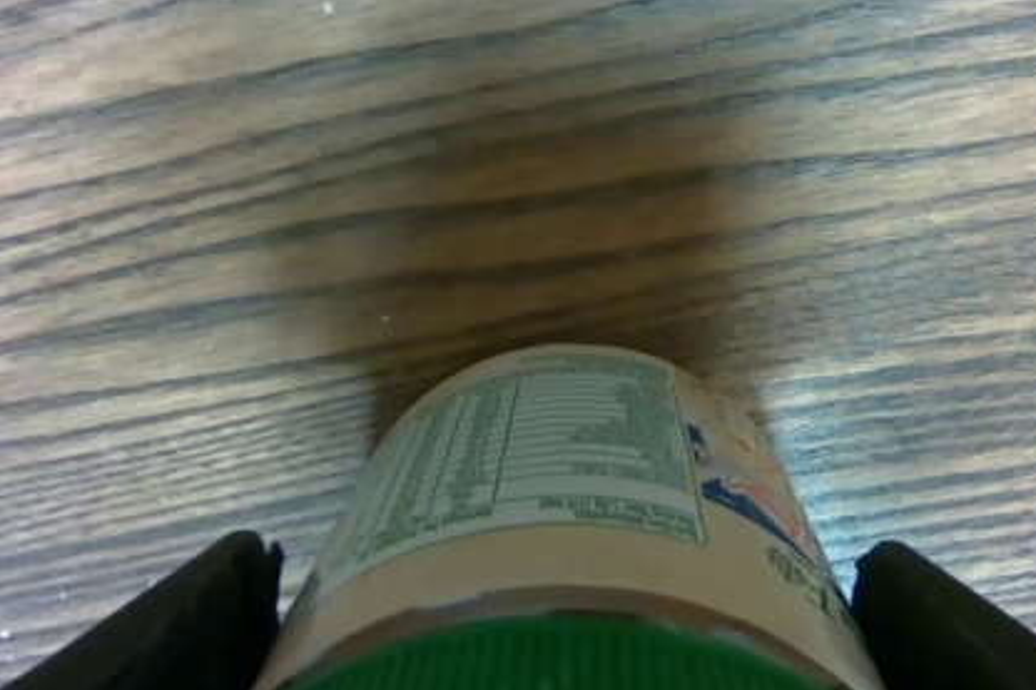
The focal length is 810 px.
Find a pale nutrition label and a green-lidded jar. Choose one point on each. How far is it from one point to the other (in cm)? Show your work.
Pale nutrition label: pixel (549, 447), depth ≈ 8.6 cm
Green-lidded jar: pixel (571, 584), depth ≈ 6.5 cm
Difference across the image ≈ 0.7 cm
Depth difference = 8.6 − 6.5 = 2.1 cm
Straight-line distance = √(difference across the image² + depth difference²) = √(0.7² + 2.1²) = 2.2 cm
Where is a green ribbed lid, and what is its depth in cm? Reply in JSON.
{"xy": [531, 673], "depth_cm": 5.7}
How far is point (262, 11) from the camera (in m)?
0.107
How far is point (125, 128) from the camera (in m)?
0.112
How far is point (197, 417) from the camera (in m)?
0.124
